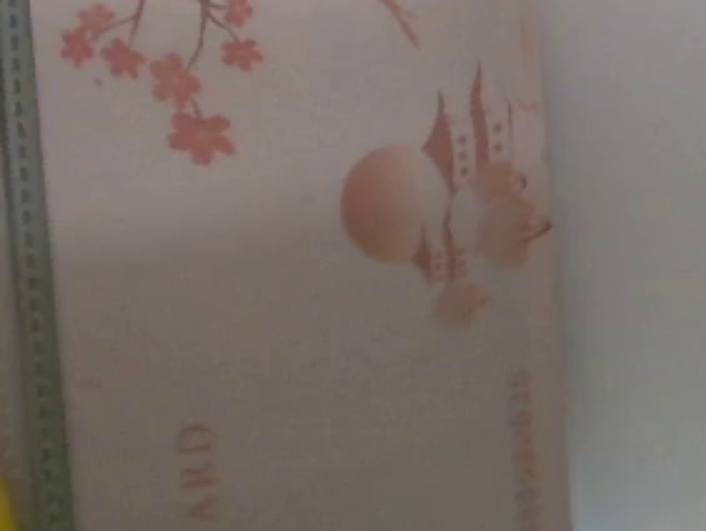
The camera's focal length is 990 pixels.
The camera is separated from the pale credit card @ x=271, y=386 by 10.6cm.
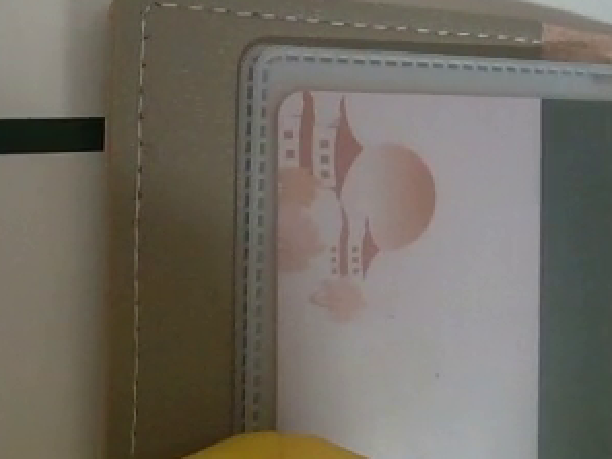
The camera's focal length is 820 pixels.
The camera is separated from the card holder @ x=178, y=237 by 9.2cm.
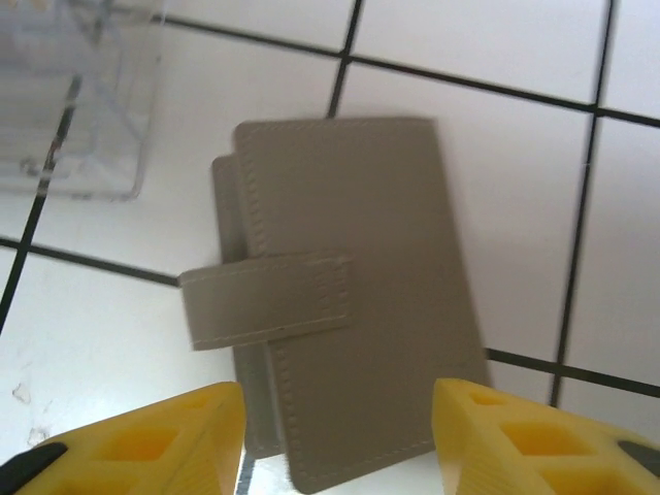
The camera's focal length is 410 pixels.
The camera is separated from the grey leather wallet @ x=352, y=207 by 12.8cm.
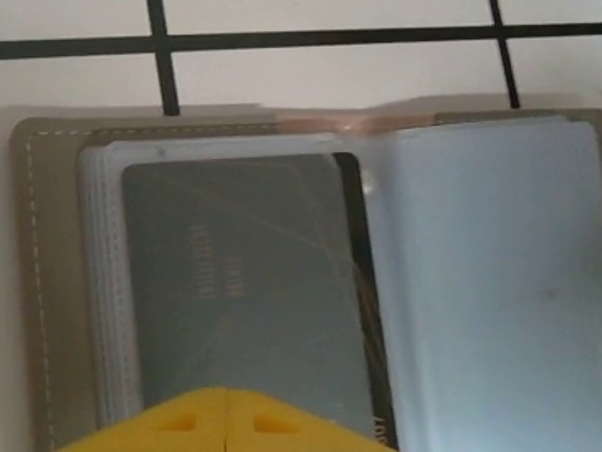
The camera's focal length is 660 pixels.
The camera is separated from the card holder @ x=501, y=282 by 16.6cm.
